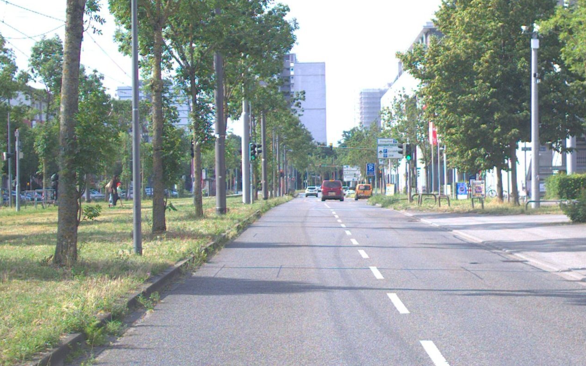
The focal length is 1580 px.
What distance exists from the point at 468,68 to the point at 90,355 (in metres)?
53.5

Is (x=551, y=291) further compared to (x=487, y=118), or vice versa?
(x=487, y=118)

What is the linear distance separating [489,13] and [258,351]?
5145cm

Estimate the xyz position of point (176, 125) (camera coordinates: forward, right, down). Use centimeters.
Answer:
(3435, -254, -124)

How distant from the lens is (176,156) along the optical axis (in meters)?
34.2

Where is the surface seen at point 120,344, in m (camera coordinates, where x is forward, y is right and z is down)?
(13.91, -1.52, 1.41)

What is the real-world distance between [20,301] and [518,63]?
50.1 m

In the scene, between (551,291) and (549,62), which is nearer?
(551,291)

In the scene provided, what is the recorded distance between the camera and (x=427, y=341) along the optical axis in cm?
1459

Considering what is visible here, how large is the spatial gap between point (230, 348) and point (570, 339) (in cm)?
341

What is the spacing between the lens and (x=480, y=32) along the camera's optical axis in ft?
209

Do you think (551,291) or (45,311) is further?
(551,291)

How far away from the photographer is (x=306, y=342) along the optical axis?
14.4 metres

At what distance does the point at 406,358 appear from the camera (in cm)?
1316

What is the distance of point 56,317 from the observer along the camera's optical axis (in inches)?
573

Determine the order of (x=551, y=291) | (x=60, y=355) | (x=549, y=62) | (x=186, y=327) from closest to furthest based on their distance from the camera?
(x=60, y=355) → (x=186, y=327) → (x=551, y=291) → (x=549, y=62)

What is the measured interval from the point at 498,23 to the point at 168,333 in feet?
165

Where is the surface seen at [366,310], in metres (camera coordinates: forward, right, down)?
(17.79, 0.82, 1.43)

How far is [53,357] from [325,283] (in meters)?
10.8

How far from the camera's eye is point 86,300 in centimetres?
1625

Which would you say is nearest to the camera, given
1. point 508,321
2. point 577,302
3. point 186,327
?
point 186,327

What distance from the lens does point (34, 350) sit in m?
11.8

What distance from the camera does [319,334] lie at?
49.4ft
